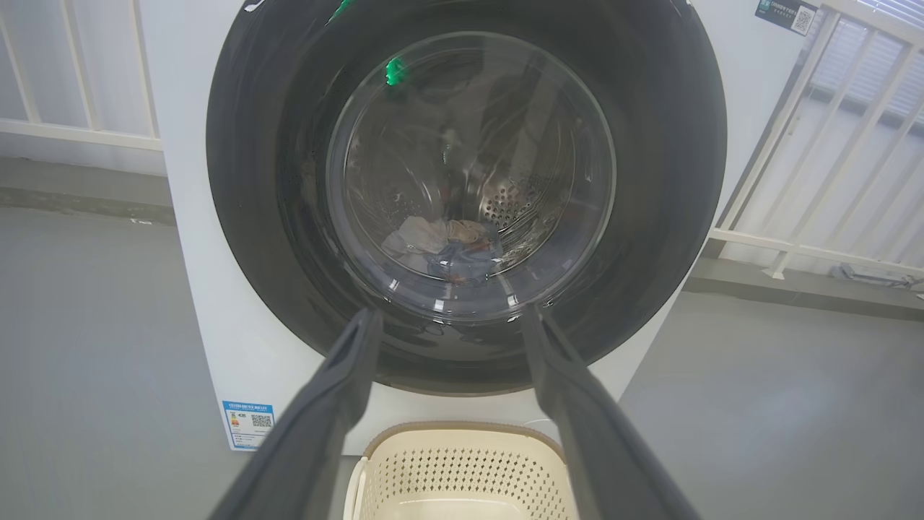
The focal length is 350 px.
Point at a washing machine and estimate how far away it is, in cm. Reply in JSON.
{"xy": [332, 121], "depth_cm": 32.5}
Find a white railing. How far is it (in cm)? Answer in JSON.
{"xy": [813, 208], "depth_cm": 133.4}
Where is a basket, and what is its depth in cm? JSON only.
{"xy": [441, 470], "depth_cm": 51.2}
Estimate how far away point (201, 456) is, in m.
0.525
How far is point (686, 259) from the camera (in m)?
0.359
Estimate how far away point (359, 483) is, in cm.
40.3
